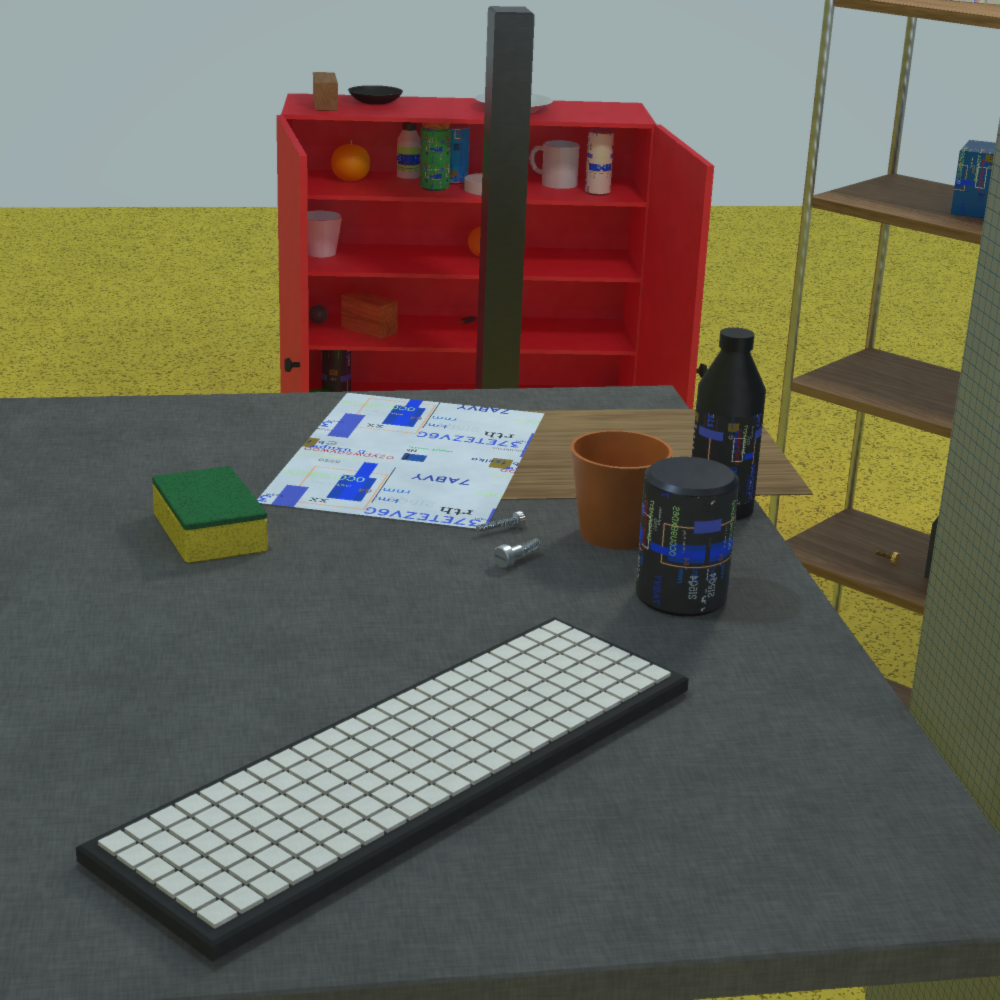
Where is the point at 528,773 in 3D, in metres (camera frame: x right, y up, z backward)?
(0.019, -0.179, -1.120)

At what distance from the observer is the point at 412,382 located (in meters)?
3.898

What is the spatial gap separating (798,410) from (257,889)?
137.19 inches

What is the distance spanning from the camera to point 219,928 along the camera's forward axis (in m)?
0.953

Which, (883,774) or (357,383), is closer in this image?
(883,774)

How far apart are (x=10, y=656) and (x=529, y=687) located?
38.4cm

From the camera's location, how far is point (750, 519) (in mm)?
1530

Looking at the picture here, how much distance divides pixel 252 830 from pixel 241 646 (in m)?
0.261

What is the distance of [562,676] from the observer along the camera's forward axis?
1.222 metres

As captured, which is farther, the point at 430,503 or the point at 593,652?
the point at 430,503

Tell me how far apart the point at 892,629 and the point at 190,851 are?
241.1 cm

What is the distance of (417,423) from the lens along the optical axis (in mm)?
1714

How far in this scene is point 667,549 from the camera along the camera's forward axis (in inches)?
52.33

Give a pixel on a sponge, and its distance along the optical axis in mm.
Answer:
[209, 514], 1409 mm

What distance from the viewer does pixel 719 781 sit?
1135 millimetres

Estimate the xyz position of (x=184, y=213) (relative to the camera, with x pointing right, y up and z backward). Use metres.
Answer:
(-1.090, 0.990, -5.897)

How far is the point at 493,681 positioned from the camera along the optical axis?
1.212m

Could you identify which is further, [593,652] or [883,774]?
[593,652]
